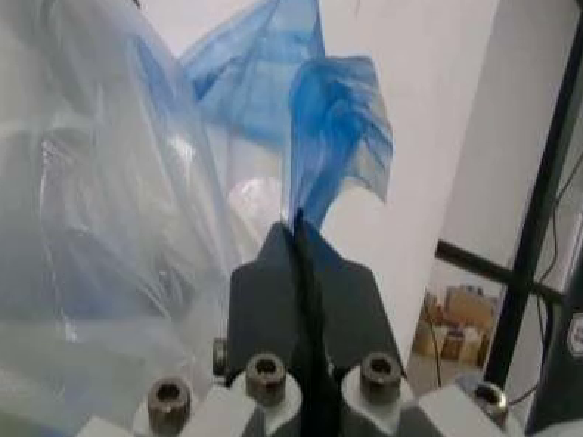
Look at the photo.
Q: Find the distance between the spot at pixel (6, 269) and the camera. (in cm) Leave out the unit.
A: 21.6
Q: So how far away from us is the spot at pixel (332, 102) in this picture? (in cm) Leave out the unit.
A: 15.7
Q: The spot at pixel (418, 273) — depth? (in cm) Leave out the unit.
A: 60.2
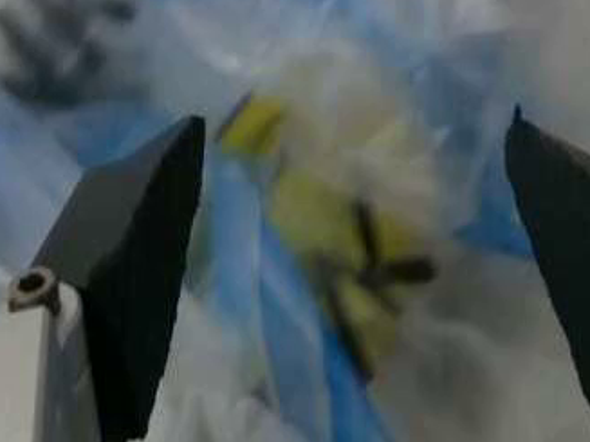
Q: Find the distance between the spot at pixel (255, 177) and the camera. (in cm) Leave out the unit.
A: 20.1
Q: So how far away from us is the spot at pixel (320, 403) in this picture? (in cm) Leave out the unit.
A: 20.5
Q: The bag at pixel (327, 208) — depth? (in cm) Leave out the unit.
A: 21.0
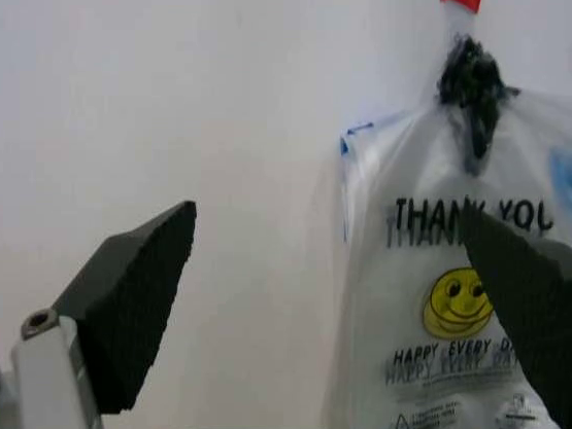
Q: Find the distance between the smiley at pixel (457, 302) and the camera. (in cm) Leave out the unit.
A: 43.2
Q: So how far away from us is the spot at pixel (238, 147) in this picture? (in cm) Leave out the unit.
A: 41.4
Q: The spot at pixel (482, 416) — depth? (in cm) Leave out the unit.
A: 44.7
